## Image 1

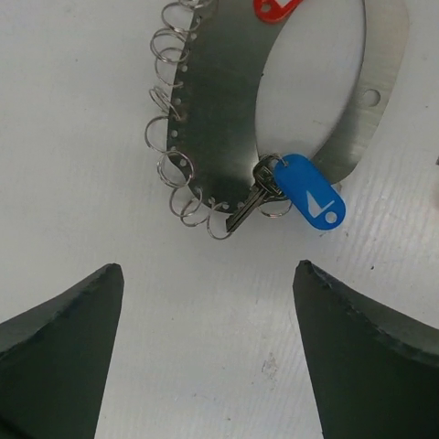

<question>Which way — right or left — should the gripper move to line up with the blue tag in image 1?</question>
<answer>right</answer>
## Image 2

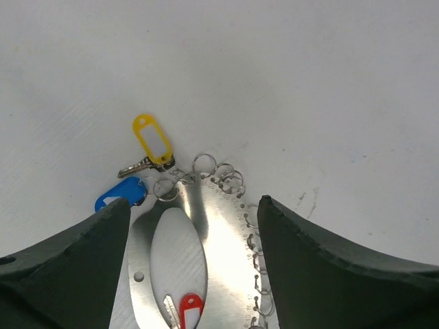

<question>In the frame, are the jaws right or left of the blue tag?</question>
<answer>right</answer>
